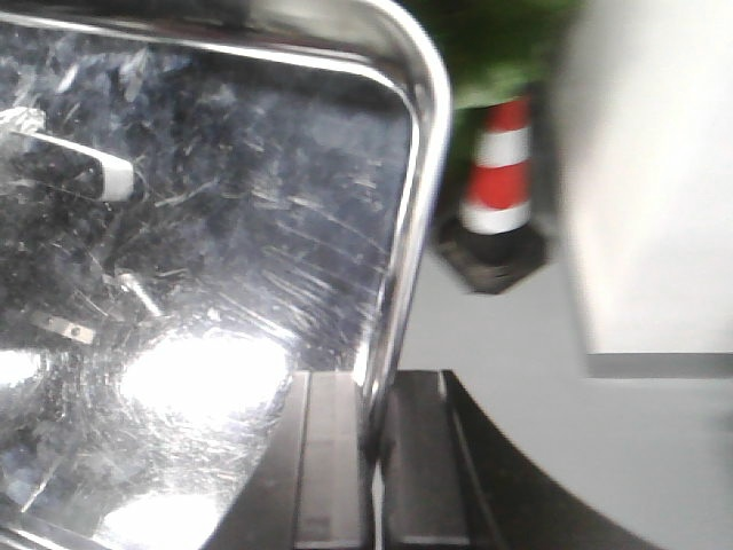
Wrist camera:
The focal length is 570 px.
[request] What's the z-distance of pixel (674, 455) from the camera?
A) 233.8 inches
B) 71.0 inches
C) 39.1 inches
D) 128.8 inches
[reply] C
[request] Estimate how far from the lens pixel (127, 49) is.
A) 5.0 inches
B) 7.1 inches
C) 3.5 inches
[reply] B
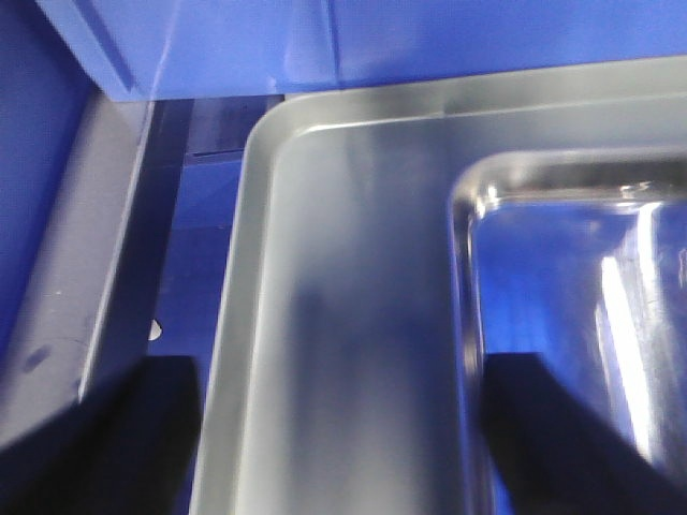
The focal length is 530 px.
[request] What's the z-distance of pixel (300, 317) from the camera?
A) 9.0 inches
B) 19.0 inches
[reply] A
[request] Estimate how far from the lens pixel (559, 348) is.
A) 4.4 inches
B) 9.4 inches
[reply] B
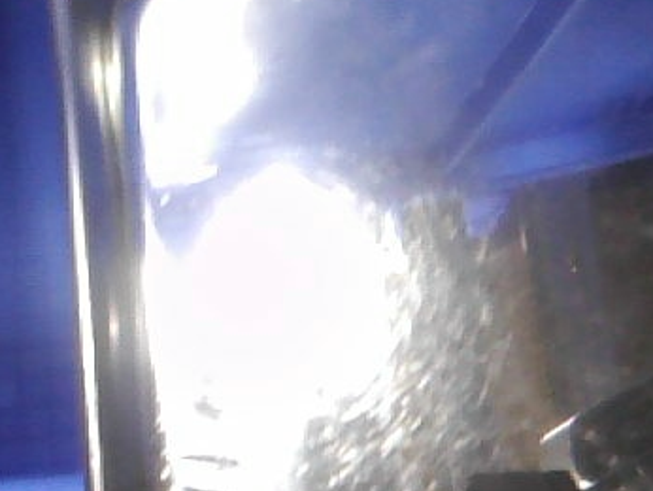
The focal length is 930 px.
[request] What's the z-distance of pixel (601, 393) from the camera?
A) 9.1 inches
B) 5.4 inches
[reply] A
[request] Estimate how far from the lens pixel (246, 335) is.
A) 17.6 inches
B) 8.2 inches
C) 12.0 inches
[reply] B
